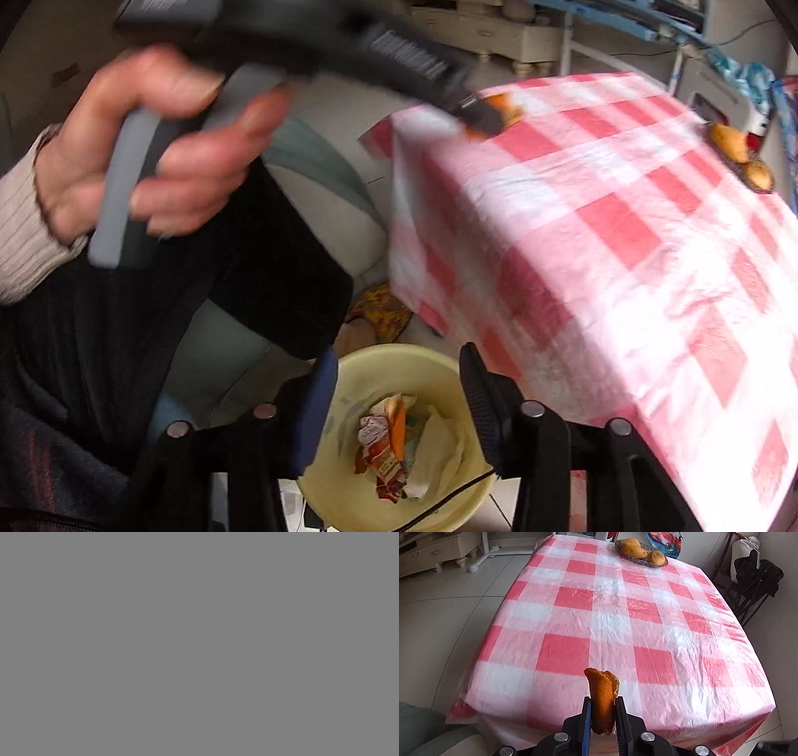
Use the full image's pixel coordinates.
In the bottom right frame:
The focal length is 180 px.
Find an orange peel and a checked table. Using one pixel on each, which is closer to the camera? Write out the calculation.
Orange peel: at (602, 701), depth ≈ 11.7 cm
Checked table: at (631, 619), depth ≈ 26.5 cm
Compare the depths: 11.7 < 26.5
Closer: orange peel
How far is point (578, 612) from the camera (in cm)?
25.0
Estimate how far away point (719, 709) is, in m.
0.197
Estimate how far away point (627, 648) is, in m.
0.229
